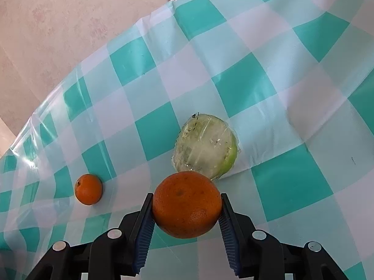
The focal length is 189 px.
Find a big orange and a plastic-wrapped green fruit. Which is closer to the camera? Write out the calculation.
Big orange: pixel (187, 205), depth ≈ 9.6 cm
Plastic-wrapped green fruit: pixel (206, 145), depth ≈ 15.9 cm
Compare the depths: 9.6 < 15.9
Closer to the camera: big orange
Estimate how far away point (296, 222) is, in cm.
11.1
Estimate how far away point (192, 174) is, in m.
0.111
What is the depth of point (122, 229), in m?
0.083
